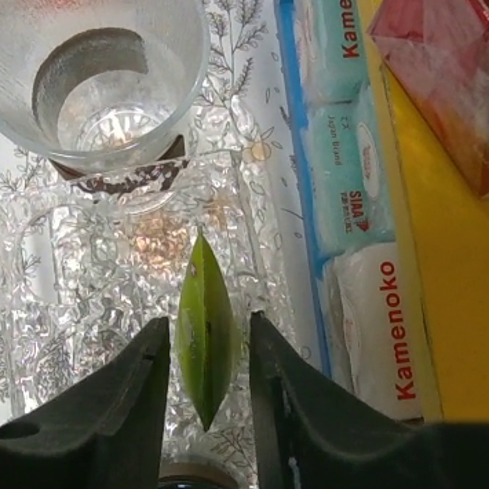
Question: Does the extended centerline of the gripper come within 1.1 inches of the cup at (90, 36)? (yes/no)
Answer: No.

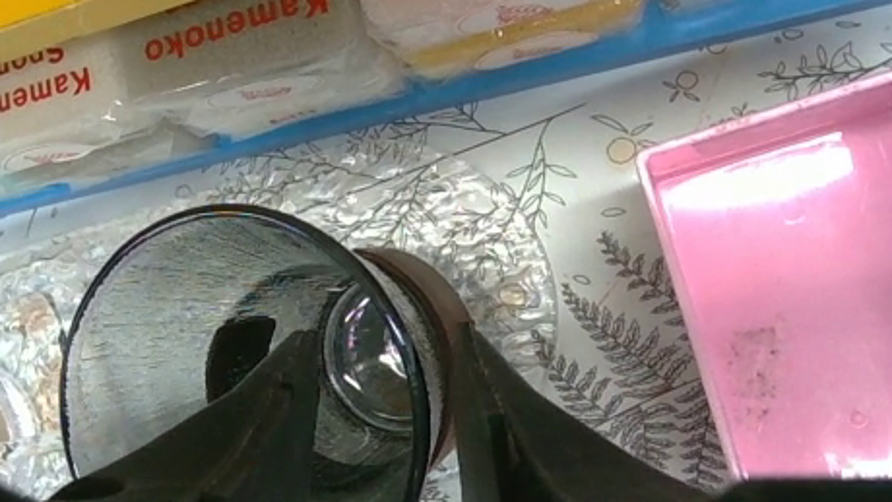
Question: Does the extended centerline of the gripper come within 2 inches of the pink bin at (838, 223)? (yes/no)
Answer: No.

